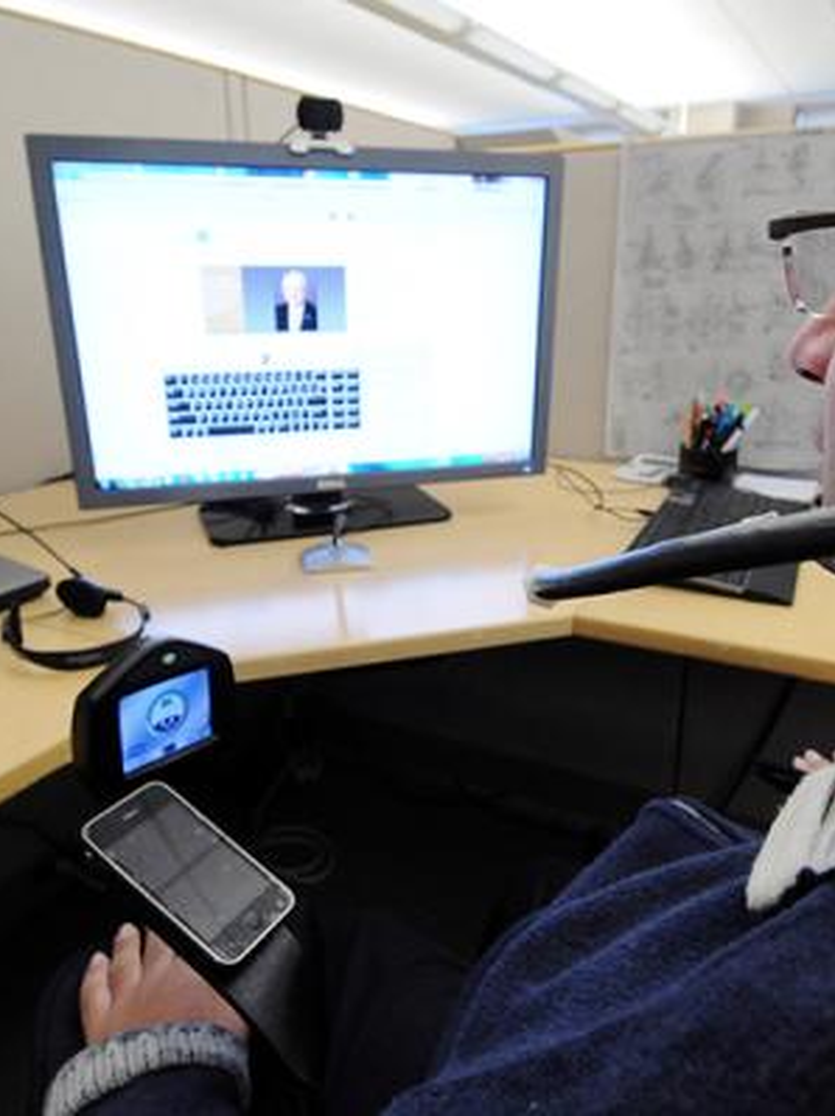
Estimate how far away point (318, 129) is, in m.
0.911
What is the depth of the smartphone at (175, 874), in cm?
53.2
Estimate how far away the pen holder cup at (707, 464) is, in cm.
117.0
